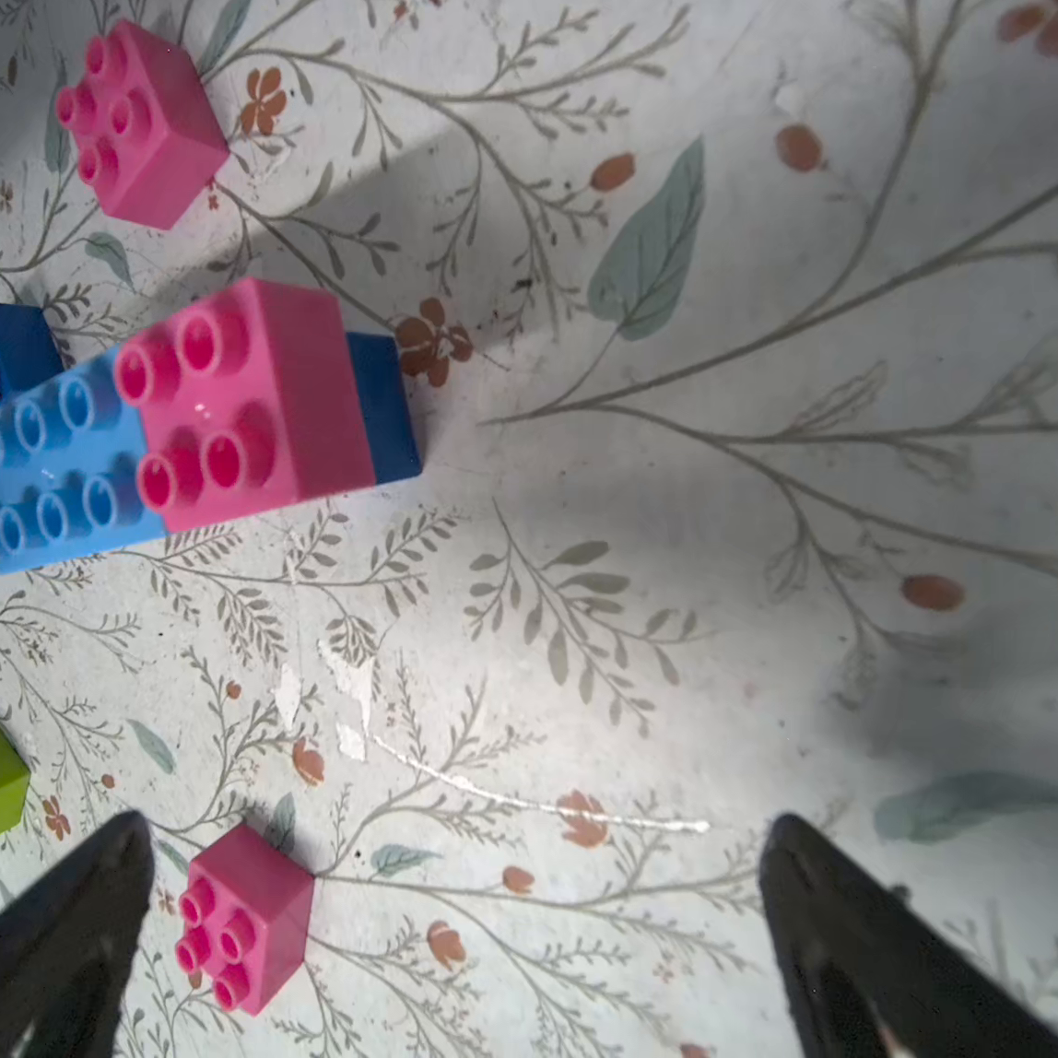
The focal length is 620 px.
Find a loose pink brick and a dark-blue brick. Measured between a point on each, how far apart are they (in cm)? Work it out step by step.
Loose pink brick: at (248, 919), depth ≈ 17.0 cm
Dark-blue brick: at (385, 411), depth ≈ 13.9 cm
Difference in the image plane ≈ 13.3 cm
Depth difference = 17.0 - 13.9 = 3.1 cm
Distance = sqrt(difference in the image plane^2 + depth difference^2) = sqrt(13.3^2 + 3.1^2) = 13.7 cm
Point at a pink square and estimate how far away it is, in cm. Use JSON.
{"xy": [248, 401], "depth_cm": 9.3}
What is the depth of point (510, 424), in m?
0.135
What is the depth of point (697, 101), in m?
0.109
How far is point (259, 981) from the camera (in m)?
0.171
